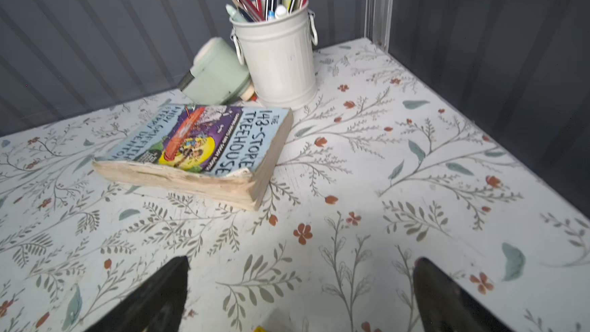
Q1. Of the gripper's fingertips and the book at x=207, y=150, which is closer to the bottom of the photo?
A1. The gripper's fingertips

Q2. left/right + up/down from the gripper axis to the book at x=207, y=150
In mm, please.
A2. 103 mm left, 30 mm down

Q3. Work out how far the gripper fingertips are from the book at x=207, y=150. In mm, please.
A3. About 184 mm

